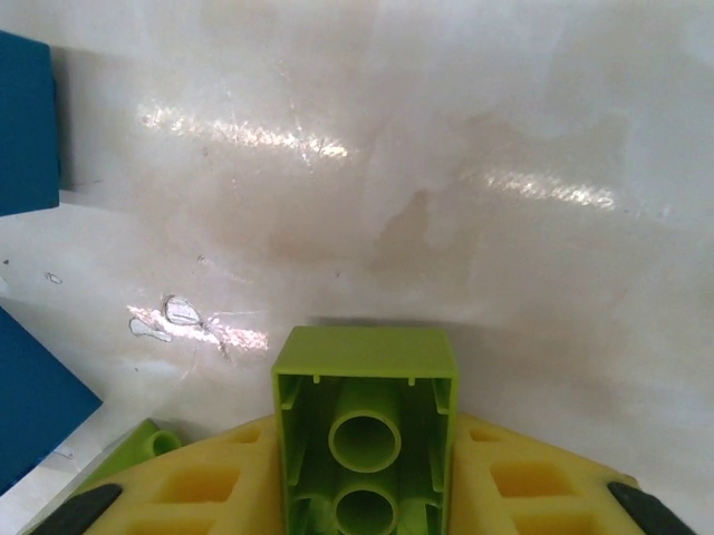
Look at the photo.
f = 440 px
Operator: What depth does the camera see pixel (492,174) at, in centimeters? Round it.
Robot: Approx. 8 centimeters
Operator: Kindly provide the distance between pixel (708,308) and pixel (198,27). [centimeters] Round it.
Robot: Approx. 11 centimeters
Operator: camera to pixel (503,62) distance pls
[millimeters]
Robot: Approx. 79 millimeters
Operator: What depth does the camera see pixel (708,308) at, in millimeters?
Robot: Approx. 86 millimeters
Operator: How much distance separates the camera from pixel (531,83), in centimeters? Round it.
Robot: Approx. 8 centimeters
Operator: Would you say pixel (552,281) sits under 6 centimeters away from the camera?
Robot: No
